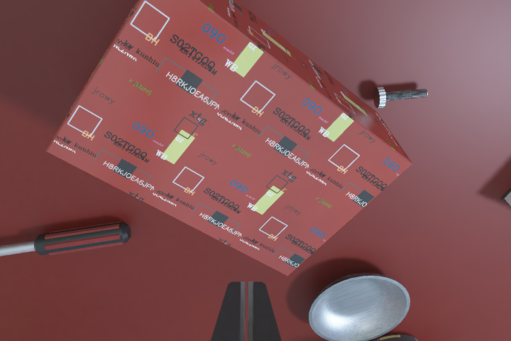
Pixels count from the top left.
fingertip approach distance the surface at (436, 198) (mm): 183
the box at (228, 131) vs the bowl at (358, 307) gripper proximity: box
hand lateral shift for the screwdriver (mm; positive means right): -141
